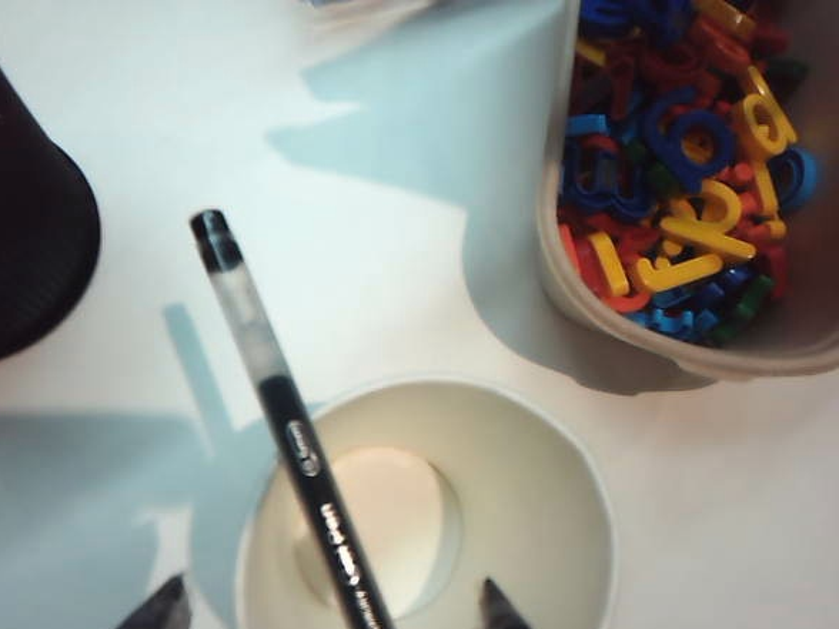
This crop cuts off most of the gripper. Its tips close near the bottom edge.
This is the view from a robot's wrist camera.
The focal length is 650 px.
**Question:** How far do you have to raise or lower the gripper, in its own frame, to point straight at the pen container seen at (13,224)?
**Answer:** 0.026 m up

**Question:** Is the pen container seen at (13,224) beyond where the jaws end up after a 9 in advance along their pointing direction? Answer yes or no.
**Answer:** no

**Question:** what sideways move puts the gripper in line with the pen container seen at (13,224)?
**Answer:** 0.088 m left

